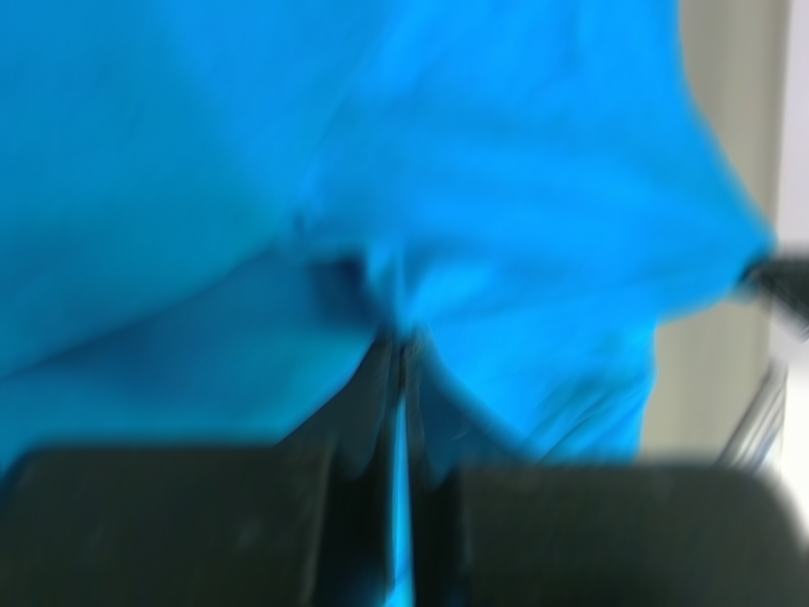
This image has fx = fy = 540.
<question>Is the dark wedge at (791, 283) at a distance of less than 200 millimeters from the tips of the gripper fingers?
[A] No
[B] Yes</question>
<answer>[B] Yes</answer>
